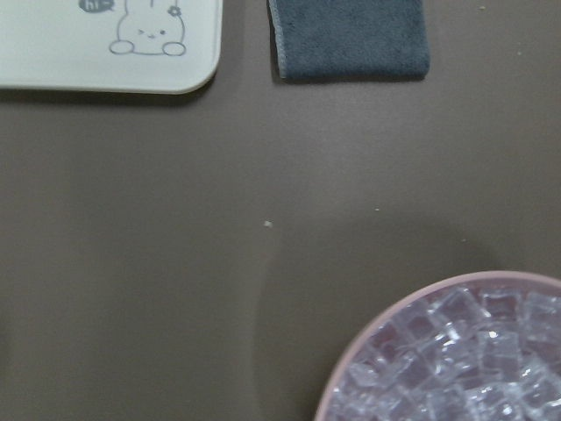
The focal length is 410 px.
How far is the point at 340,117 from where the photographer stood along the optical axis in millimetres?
324

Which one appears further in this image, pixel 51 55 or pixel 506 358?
pixel 51 55

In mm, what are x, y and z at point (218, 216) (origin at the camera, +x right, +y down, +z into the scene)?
(-48, 5, 309)

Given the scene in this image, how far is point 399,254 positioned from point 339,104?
0.127 meters

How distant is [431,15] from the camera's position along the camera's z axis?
34.2 cm

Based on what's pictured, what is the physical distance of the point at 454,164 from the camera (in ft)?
1.057

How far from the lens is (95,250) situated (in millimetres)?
301

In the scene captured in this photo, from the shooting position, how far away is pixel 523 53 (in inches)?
13.36

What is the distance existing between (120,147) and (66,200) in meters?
0.056

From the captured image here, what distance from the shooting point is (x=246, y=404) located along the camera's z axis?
0.945 feet

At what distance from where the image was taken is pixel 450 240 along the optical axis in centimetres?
31.2

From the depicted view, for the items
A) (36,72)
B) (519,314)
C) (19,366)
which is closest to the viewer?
(519,314)

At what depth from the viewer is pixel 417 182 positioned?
1.045 feet

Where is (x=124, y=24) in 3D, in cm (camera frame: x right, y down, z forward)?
(-12.7, -15.0, 32.8)

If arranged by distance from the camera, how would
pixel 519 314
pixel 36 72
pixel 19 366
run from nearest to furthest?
pixel 519 314 → pixel 19 366 → pixel 36 72

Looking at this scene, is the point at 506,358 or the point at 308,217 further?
the point at 308,217

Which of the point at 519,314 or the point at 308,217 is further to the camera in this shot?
the point at 308,217

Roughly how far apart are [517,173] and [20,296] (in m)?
0.390

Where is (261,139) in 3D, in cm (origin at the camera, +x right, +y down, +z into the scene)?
(-1.6, -5.5, 31.9)

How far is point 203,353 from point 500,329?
7.65 inches

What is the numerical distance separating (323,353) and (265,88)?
209 millimetres

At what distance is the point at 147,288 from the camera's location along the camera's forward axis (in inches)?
11.74

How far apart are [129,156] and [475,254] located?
0.277 m
